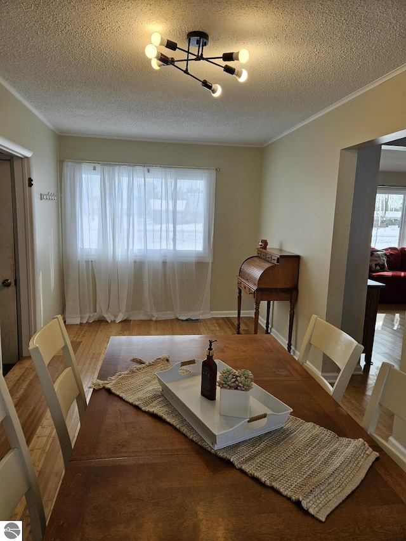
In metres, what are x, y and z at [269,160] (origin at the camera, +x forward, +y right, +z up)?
(4.80, 0.89, 1.48)

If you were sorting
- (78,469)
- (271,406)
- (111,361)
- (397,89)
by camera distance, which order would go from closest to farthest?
1. (78,469)
2. (271,406)
3. (111,361)
4. (397,89)

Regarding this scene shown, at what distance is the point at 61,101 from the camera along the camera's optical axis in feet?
10.5

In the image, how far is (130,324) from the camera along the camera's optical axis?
4.84 m

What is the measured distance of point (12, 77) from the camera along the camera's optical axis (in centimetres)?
262

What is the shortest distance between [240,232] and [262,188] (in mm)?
689

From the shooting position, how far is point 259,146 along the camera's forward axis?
501cm

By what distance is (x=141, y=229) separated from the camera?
489 cm

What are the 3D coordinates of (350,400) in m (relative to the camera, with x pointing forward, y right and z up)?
(2.98, 1.23, -1.08)

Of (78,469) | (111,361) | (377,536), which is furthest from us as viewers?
(111,361)

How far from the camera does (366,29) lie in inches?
70.4

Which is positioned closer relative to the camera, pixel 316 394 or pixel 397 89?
pixel 316 394

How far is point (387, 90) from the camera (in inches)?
93.8

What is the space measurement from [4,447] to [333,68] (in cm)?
316

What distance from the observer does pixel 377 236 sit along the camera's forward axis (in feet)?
23.7

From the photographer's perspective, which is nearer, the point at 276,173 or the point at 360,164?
the point at 360,164

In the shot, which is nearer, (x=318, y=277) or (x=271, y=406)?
(x=271, y=406)

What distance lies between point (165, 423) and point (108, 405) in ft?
0.86

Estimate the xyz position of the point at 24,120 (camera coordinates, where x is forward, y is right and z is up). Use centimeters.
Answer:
(325, -162, 136)

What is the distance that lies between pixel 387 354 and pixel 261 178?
2.79m

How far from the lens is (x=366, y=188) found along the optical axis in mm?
3406

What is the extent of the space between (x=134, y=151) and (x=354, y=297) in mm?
3276

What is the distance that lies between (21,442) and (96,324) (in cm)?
379
